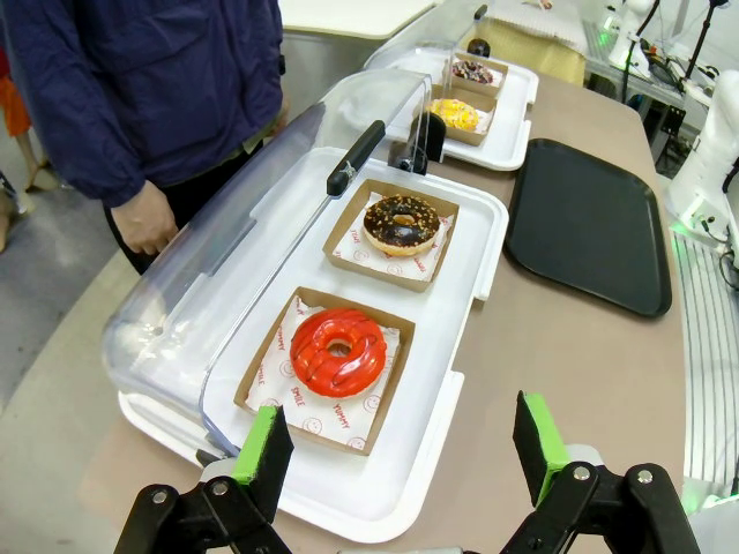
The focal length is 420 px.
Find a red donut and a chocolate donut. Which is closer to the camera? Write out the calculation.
Red donut: at (335, 375), depth ~ 36.7 cm
Chocolate donut: at (401, 224), depth ~ 50.3 cm
Comparison: 36.7 < 50.3
Closer: red donut
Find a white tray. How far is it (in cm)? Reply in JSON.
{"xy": [365, 499], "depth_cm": 33.1}
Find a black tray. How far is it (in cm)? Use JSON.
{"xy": [583, 230], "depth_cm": 56.4}
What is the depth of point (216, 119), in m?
0.57
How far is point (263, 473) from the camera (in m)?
0.11
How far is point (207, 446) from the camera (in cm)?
33.5
